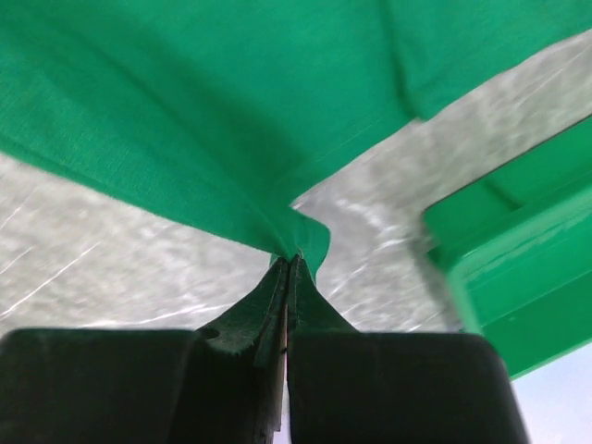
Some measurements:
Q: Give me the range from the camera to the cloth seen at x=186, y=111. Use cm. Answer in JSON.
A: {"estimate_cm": 18.3}
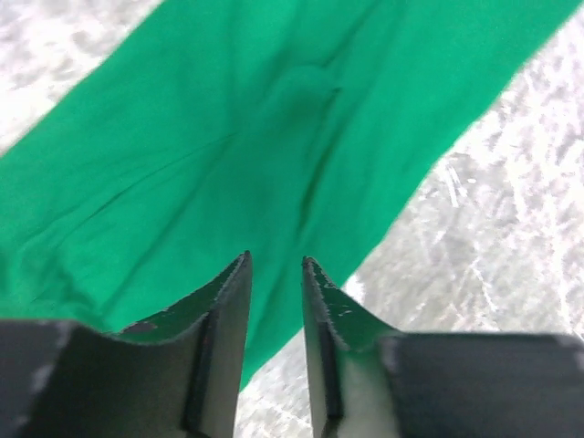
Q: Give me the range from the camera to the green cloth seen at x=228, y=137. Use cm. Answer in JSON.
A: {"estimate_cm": 22.3}
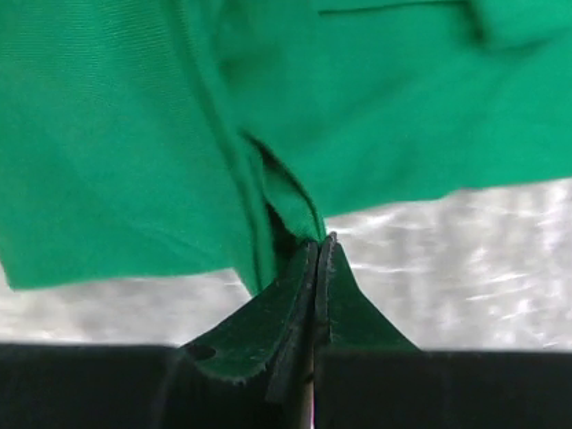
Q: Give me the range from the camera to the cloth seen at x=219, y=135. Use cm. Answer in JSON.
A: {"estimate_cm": 20.8}
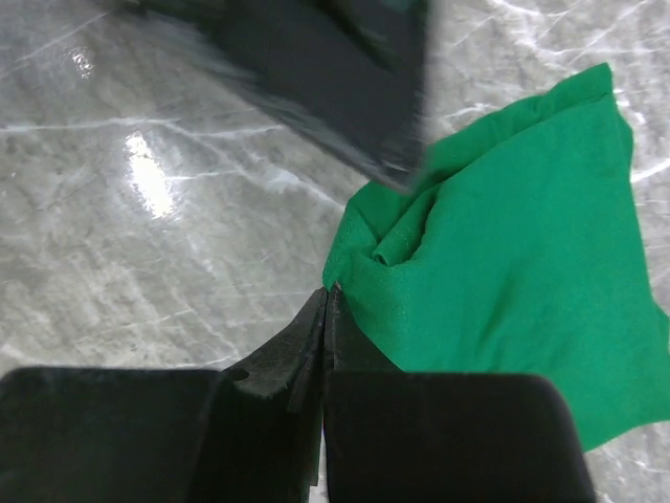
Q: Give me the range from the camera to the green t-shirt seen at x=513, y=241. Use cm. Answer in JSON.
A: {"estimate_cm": 22.5}
